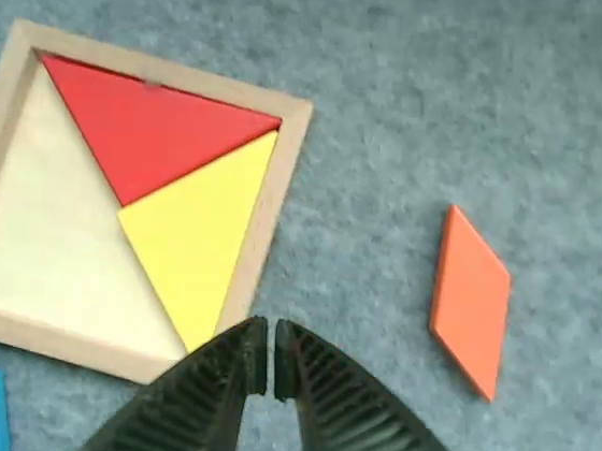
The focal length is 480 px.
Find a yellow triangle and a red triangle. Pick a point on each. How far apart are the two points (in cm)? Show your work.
Yellow triangle: pixel (186, 228), depth ≈ 18.0 cm
Red triangle: pixel (151, 134), depth ≈ 18.3 cm
Offset across the image ≈ 3.8 cm
Depth offset = 18.3 - 18.0 = 0.3 cm
Distance = √(offset across the image² + depth offset²) = √(3.8² + 0.3²) = 3.8 cm
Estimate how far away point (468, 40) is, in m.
0.195
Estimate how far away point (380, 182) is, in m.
0.191
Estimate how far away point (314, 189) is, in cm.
19.1
